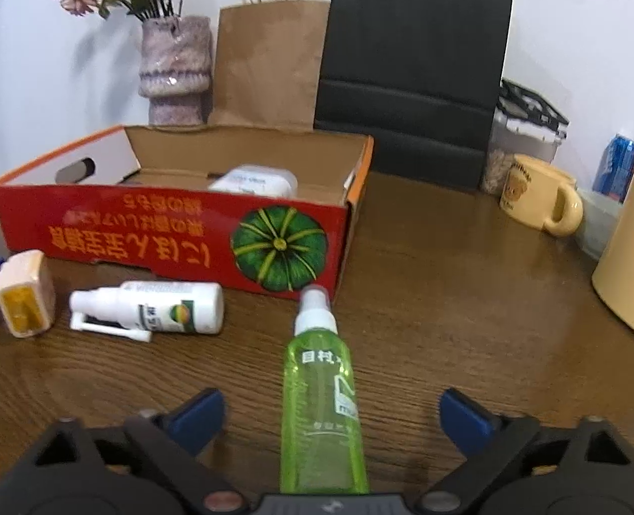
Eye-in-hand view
### Please report the distance between the lens and the point at (x=93, y=512).
4.2cm.

### I need to know if the point at (x=330, y=427) is closer than 19cm to the camera. Answer yes or no.
Yes

### How far away does the point at (x=405, y=175) sit from the point where this was shot?
Looks like 54.2cm.

### What's the depth to the point at (x=511, y=414)?
Estimated at 17.2cm.

